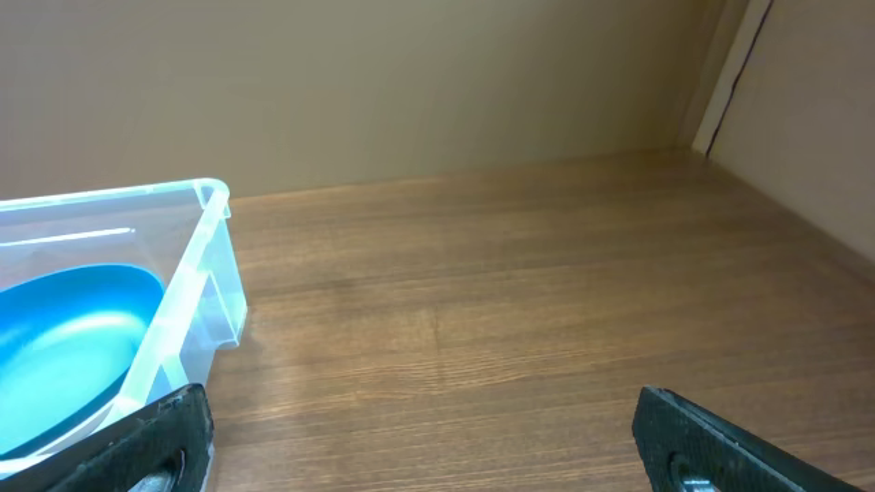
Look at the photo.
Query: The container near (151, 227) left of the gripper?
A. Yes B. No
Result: A
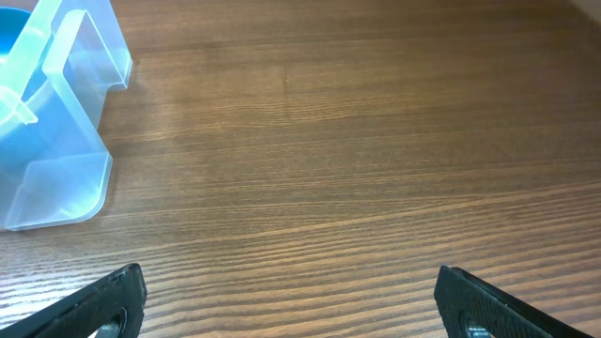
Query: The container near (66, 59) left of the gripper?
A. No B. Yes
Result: B
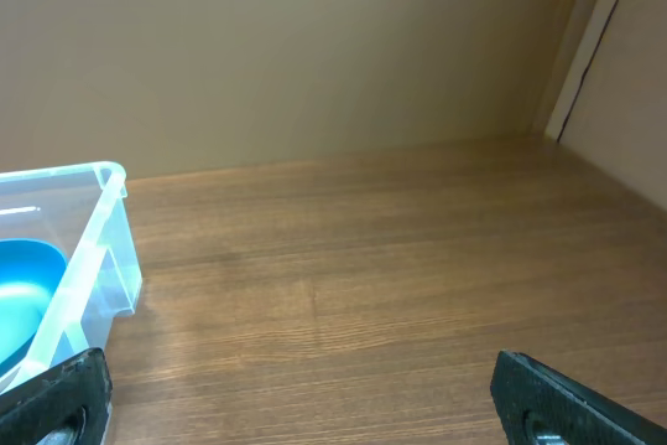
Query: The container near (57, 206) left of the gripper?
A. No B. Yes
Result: B
